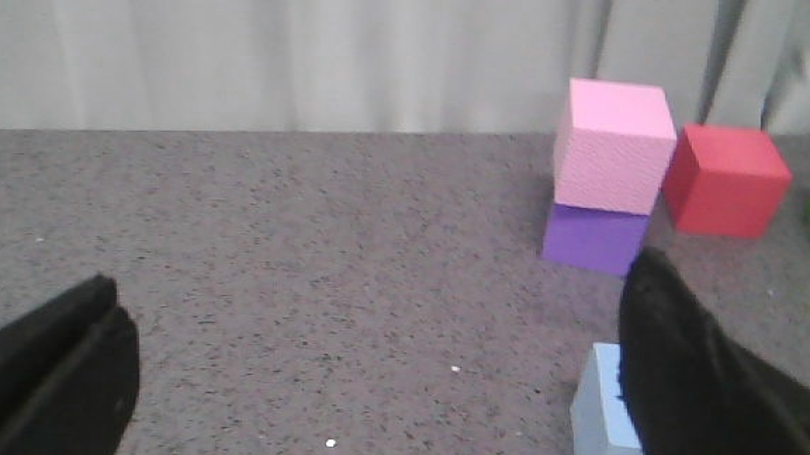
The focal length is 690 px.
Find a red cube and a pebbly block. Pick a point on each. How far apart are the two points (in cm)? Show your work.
Red cube: pixel (727, 179), depth ≈ 48.6 cm
Pebbly block: pixel (615, 142), depth ≈ 41.2 cm
Offset across the image ≈ 10.4 cm
Depth offset = 48.6 - 41.2 = 7.4 cm
Total distance = sqrt(offset across the image^2 + depth offset^2) = sqrt(10.4^2 + 7.4^2) = 12.8 cm
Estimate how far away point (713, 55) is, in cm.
58.8
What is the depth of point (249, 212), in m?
0.52
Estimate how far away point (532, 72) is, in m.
0.59
